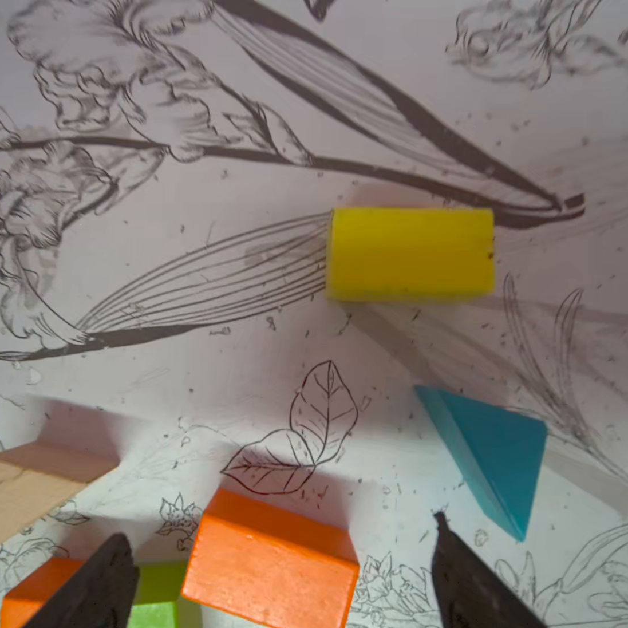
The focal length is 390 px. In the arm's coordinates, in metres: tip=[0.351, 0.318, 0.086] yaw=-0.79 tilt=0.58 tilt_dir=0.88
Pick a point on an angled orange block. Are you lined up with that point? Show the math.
Angled orange block: at (270, 580)
Where the gripper would land: (292, 481)
Offset right in the picture: about -0.006 m
Offset up in the picture: about -0.026 m
Picture right, in the arm's axes = (cos(yaw), sin(yaw)) = (cos(-0.79), sin(-0.79)) = (0.704, -0.710)
Picture up, in the arm's axes = (-sin(yaw), cos(yaw)) = (0.710, 0.704)
Move = offset right * picture right + offset up * picture up = -0.006 * (0.704, -0.710) + (-0.026) * (0.710, 0.704) = (-0.023, -0.014) m
Goal = tip + move = (0.351, 0.318) + (-0.023, -0.014) = (0.328, 0.304) m
Length of the move = sqrt((-0.023)^2 + (-0.014)^2) = 0.027 m
Lined up (within 0.02 m)? 0.027 >= 0.02, so no
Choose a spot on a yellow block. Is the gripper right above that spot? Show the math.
Yellow block: at (412, 254)
Where the gripper would land: (292, 481)
Offset right in the picture: about 0.046 m
Offset up in the picture: about 0.086 m
Picture right, in the arm's axes = (cos(yaw), sin(yaw)) = (cos(-0.79), sin(-0.79)) = (0.704, -0.710)
Picture up, in the arm's axes = (-sin(yaw), cos(yaw)) = (0.710, 0.704)
Move = offset right * picture right + offset up * picture up = 0.046 * (0.704, -0.710) + 0.086 * (0.710, 0.704) = (0.093, 0.028) m
Goal = tip + move = (0.351, 0.318) + (0.093, 0.028) = (0.444, 0.346) m
Length of the move = sqrt(0.093^2 + 0.028^2) = 0.097 m
Lined up (within 0.02 m)? 0.097 >= 0.02, so no
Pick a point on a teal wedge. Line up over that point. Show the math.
Teal wedge: at (490, 454)
Where the gripper would land: (292, 481)
Offset right in the picture: about 0.073 m
Offset up in the picture: about 0.017 m
Picture right, in the arm's axes = (cos(yaw), sin(yaw)) = (cos(-0.79), sin(-0.79)) = (0.704, -0.710)
Picture up, in the arm's axes = (-sin(yaw), cos(yaw)) = (0.710, 0.704)
Move = offset right * picture right + offset up * picture up = 0.073 * (0.704, -0.710) + 0.017 * (0.710, 0.704) = (0.063, -0.040) m
Goal = tip + move = (0.351, 0.318) + (0.063, -0.040) = (0.414, 0.278) m
Length of the move = sqrt(0.063^2 + (-0.040)^2) = 0.075 m
Lined up already (within 0.02 m)? 0.075 >= 0.02, so no
